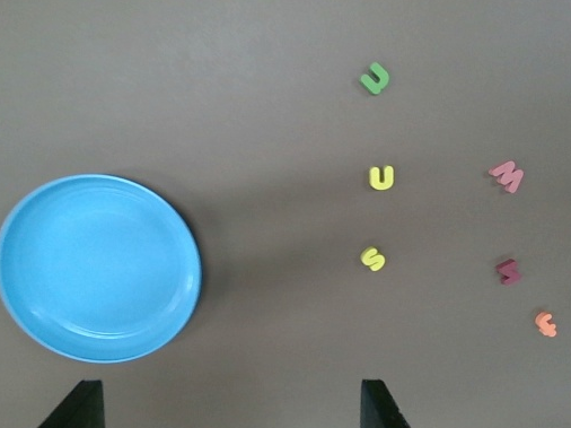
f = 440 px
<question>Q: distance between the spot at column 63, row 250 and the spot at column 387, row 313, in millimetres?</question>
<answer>354 millimeters</answer>
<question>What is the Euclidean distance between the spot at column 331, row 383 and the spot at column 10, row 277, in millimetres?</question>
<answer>364 millimeters</answer>
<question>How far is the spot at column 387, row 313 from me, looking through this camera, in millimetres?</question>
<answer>498 millimeters</answer>
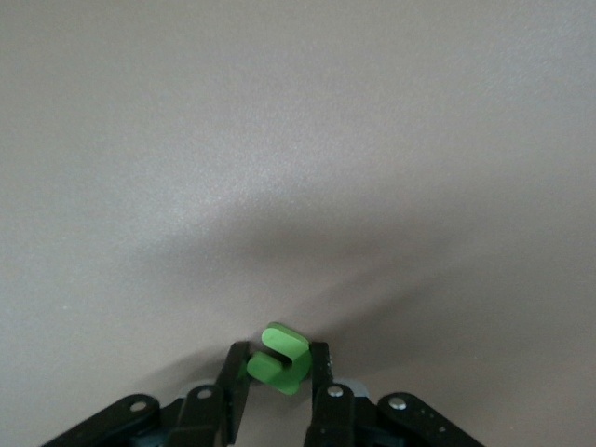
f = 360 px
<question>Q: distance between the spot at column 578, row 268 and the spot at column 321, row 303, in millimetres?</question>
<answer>115 millimeters</answer>
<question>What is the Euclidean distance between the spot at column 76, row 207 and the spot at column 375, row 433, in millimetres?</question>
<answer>143 millimeters</answer>
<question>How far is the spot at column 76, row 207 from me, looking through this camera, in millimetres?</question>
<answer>151 millimeters</answer>
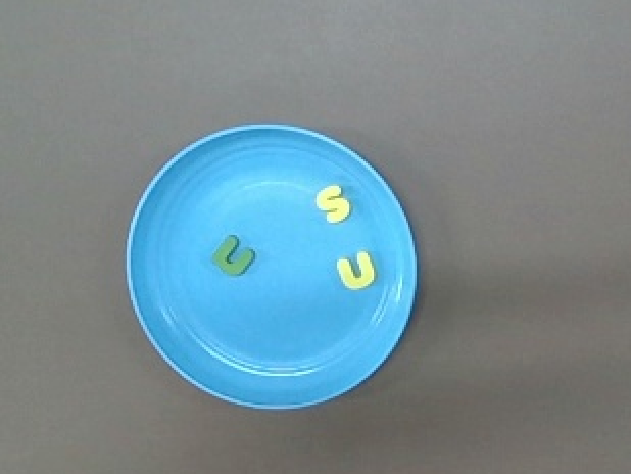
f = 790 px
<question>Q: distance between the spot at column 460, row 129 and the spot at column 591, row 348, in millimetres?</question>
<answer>183 millimeters</answer>
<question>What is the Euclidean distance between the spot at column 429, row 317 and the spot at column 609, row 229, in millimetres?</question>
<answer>140 millimeters</answer>
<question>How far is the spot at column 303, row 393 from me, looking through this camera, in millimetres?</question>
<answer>558 millimeters</answer>
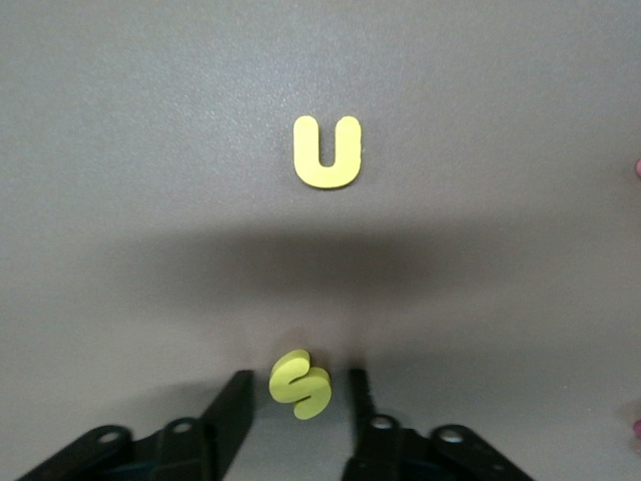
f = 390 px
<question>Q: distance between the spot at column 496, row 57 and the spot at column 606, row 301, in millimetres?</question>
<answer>106 millimeters</answer>
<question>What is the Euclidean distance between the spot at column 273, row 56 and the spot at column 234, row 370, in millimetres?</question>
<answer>117 millimeters</answer>
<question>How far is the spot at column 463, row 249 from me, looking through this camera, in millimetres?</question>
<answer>149 millimeters</answer>
